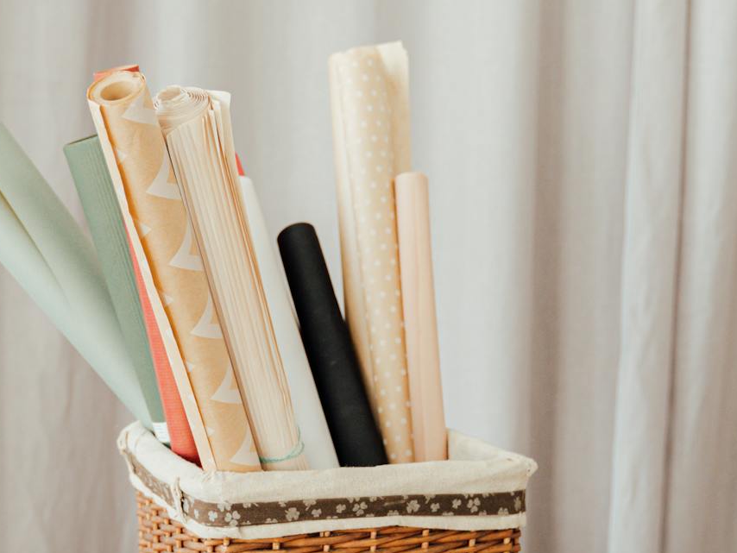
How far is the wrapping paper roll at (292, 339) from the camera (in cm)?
123.7
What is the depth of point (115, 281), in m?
1.273
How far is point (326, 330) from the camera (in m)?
1.259
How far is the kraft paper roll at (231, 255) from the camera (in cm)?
117.8
